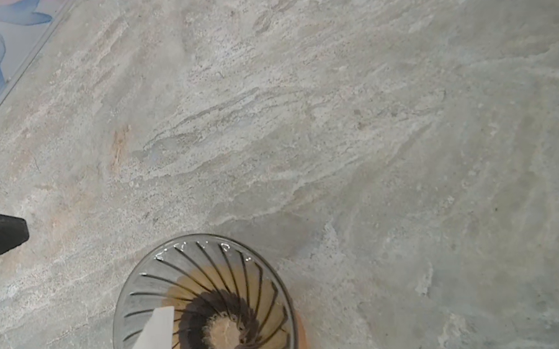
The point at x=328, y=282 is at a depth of 15 in.
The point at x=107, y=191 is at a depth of 17 in.
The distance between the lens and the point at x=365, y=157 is 17 in.
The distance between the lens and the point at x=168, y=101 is 19 in.
